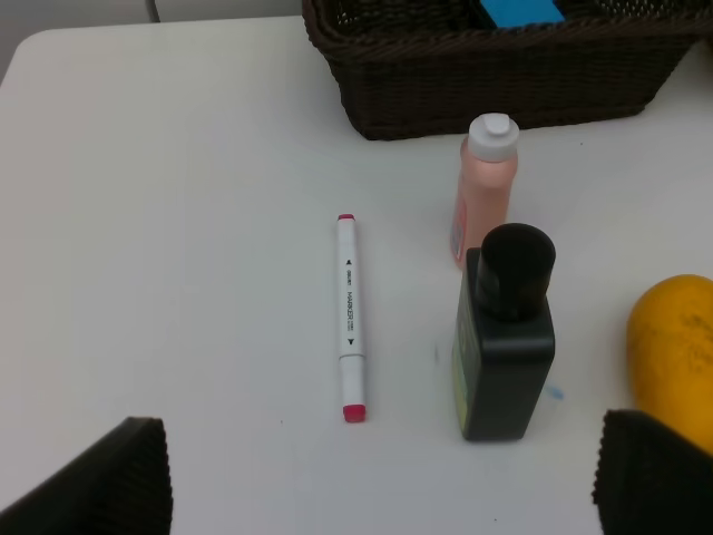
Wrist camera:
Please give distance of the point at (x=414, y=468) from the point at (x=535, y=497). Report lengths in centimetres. 6.5 cm
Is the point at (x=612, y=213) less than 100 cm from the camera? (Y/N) Y
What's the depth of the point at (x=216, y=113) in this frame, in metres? 0.556 m
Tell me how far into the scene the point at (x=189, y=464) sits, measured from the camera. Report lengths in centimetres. 37.7 cm
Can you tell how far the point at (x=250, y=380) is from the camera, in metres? 0.408 m
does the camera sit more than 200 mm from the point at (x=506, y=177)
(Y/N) Y
